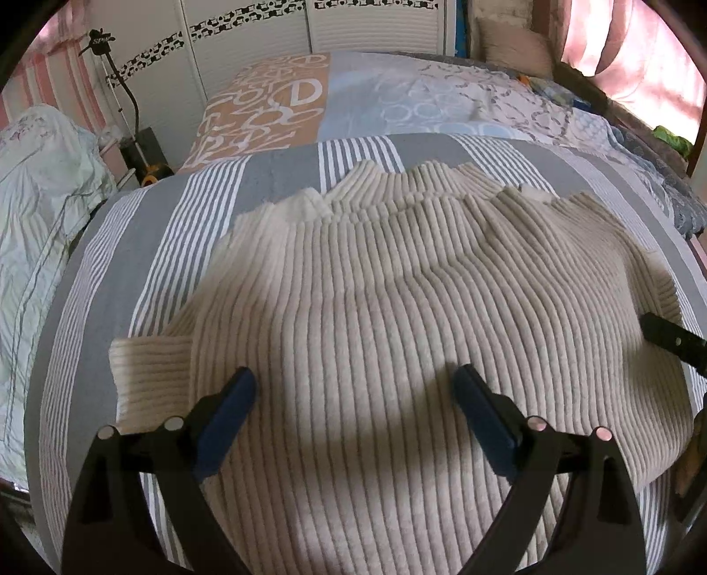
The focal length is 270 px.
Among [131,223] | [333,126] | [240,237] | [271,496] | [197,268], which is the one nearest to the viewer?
[271,496]

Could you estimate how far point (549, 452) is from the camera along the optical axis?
0.164ft

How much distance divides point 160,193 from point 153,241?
0.111 metres

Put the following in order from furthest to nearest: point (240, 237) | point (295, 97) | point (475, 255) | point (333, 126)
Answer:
point (295, 97), point (333, 126), point (240, 237), point (475, 255)

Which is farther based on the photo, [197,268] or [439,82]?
[439,82]

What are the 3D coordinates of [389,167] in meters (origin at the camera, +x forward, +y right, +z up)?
(0.260, 0.037, 0.124)

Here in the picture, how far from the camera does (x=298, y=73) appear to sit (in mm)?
952

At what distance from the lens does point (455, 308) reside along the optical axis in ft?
0.412

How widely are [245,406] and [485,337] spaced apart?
109mm

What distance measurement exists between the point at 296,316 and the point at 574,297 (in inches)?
5.85

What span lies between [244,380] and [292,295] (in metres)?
0.058

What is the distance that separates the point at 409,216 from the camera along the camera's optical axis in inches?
6.96

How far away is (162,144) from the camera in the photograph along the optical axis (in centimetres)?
178.3

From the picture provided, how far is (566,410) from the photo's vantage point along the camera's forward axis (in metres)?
0.086

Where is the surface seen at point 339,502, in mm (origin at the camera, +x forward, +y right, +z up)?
(86, -6, -88)

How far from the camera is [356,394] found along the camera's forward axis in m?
0.108

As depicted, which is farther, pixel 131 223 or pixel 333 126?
pixel 333 126

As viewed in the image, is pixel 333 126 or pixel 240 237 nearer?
pixel 240 237

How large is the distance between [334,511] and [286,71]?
4.902ft

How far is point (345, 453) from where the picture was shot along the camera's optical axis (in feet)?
0.316

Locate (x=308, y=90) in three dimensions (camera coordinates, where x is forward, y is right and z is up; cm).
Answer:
(84.8, -17.6, 76.8)

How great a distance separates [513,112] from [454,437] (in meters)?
1.058

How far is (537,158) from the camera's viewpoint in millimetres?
278
